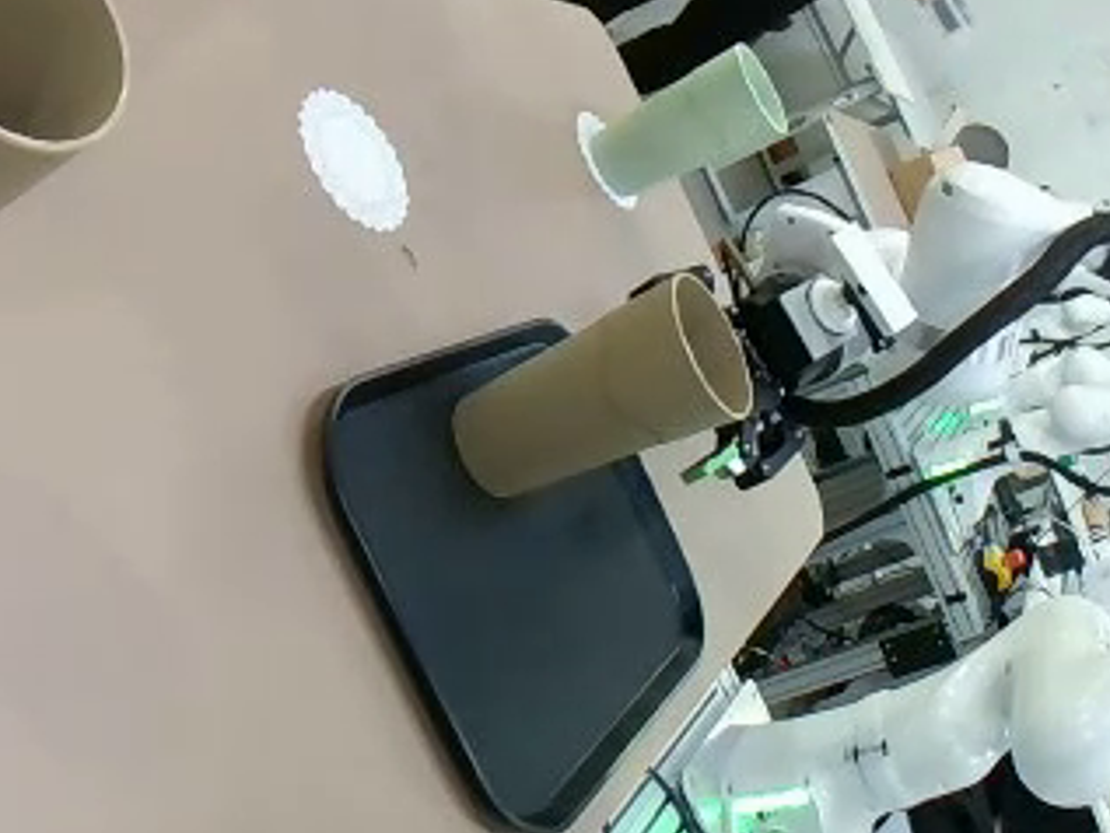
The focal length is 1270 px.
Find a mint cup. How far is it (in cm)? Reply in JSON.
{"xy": [691, 120], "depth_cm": 104.2}
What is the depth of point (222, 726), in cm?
49.9
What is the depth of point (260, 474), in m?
0.571
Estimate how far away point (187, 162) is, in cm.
59.1
